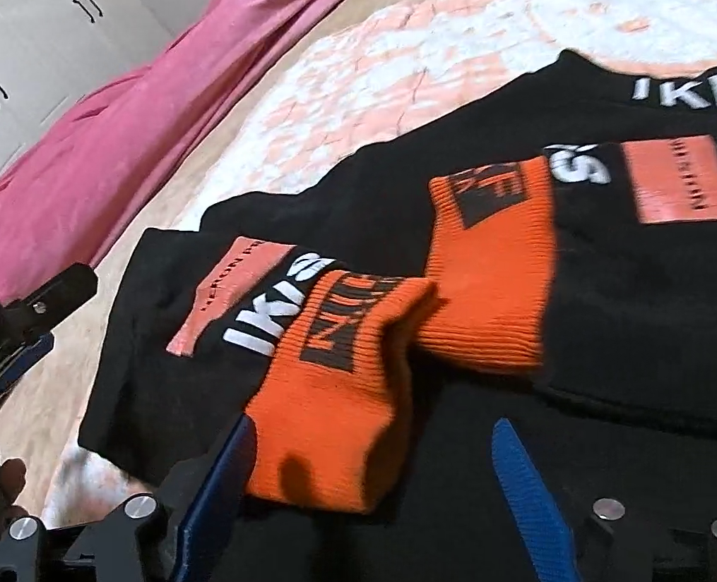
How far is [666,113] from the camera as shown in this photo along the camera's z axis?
0.146m

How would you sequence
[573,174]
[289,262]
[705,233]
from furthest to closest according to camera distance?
[289,262] > [573,174] > [705,233]

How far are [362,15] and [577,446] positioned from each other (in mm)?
666

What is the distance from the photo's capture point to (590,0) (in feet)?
0.872

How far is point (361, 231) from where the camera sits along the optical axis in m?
0.195

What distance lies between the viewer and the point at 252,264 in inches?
7.62

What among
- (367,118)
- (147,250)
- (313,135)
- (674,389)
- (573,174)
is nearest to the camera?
(674,389)

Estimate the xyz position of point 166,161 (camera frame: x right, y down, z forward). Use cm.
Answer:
(-26.5, -18.1, 53.9)

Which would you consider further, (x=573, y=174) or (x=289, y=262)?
(x=289, y=262)

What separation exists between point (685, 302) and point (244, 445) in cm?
13.0

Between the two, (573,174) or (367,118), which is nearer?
(573,174)

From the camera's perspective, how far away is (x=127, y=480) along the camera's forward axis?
0.661ft

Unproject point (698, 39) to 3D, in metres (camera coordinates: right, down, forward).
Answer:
(0.218, -0.169, 0.180)

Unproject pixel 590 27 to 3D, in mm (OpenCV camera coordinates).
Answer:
(167, -198, 242)

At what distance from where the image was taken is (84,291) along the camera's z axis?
0.172 m

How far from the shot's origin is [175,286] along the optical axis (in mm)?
208

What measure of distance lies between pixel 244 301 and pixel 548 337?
119 mm

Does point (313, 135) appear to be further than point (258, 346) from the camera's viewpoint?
Yes

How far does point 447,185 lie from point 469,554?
0.138 meters

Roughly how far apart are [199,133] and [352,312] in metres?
0.529

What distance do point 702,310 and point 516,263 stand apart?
64mm

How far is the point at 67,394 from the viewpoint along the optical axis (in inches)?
12.48

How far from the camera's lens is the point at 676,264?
0.113 metres
